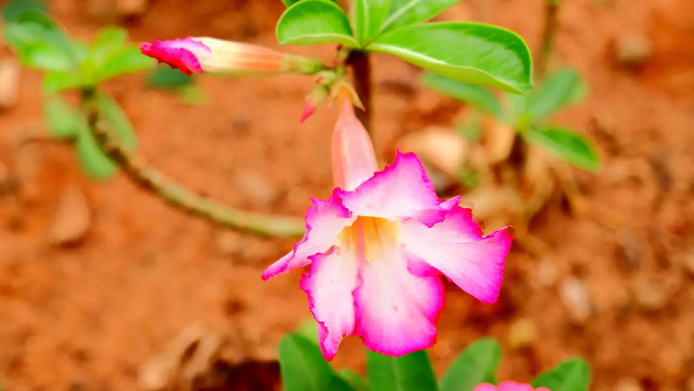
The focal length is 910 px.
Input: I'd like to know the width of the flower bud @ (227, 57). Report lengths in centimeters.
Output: Probably around 0.8 centimeters.
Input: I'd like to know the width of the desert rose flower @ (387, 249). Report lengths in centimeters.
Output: Probably around 6.3 centimeters.
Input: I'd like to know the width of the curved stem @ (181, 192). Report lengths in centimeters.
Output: Probably around 0.7 centimeters.
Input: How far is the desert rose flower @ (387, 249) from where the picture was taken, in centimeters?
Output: 22.8 centimeters from the camera.
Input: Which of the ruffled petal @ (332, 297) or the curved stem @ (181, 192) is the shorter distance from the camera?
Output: Pretty sure it's the ruffled petal.
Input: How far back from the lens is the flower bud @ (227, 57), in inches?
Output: Roughly 9.0 inches.
